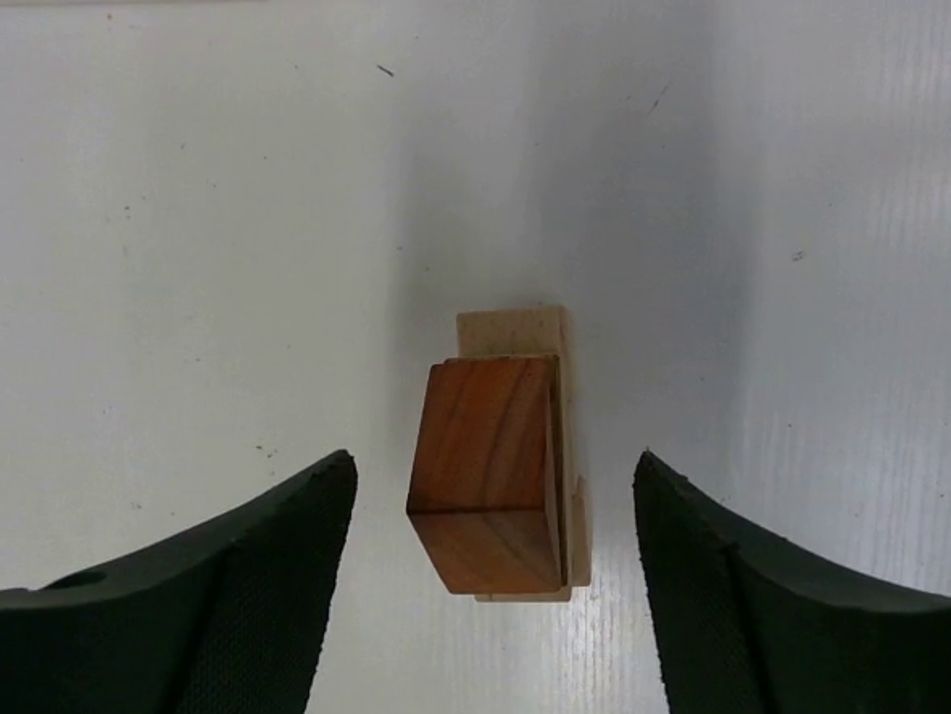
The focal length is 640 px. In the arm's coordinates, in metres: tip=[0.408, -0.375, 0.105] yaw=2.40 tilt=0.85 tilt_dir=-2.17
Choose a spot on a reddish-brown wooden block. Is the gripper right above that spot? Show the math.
Reddish-brown wooden block: at (481, 492)
Going straight down, the gripper lands at: (490, 463)
Error right in the picture ≈ -0.001 m
Error up in the picture ≈ -0.005 m
Picture right, in the arm's axes = (cos(yaw), sin(yaw)) = (cos(2.40), sin(2.40)) = (-0.737, 0.675)
Picture up, in the arm's axes = (-sin(yaw), cos(yaw)) = (-0.675, -0.737)
Move = error right * picture right + error up * picture up = -0.001 * (-0.737, 0.675) + (-0.005) * (-0.675, -0.737) = (0.004, 0.003) m
New position = tip + move = (0.408, -0.375) + (0.004, 0.003) = (0.412, -0.372) m
Distance to move = sqrt(0.004^2 + 0.003^2) = 0.005 m
Lined up (within 0.02 m)? 0.005 < 0.02, so yes
